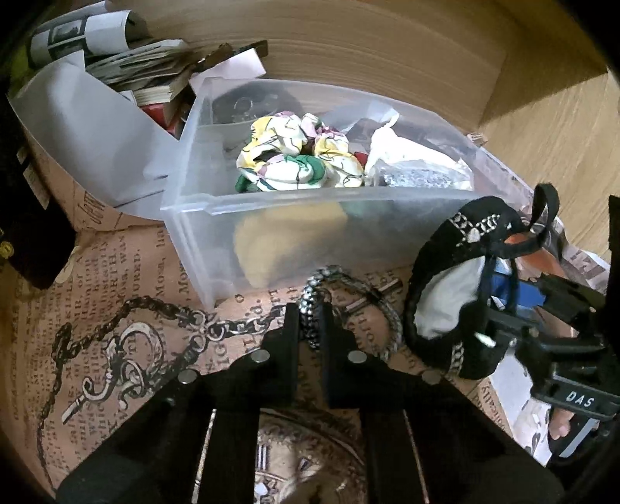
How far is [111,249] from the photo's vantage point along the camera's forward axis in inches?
5.05

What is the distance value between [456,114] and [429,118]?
0.196 m

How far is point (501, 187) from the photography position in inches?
6.58

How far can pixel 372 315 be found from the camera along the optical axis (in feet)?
0.447

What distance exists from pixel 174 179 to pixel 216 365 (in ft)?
0.296

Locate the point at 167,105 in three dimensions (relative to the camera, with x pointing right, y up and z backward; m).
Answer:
(-0.129, 0.131, -0.157)

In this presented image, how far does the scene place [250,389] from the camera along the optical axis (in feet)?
0.208

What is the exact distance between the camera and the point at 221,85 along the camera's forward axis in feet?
0.511

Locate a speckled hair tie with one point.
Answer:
[307,301]

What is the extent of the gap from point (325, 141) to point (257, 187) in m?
0.064

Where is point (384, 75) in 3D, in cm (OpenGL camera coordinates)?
(10.9, 25.7, -26.8)

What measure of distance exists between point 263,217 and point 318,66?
28.8 cm

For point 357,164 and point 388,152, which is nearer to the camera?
point 357,164

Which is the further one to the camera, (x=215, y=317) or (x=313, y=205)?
(x=215, y=317)

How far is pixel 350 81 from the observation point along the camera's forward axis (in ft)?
0.893

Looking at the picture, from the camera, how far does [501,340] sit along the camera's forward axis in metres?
0.093

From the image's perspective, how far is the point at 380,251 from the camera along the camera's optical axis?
12.9cm

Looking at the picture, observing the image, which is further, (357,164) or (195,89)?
(195,89)
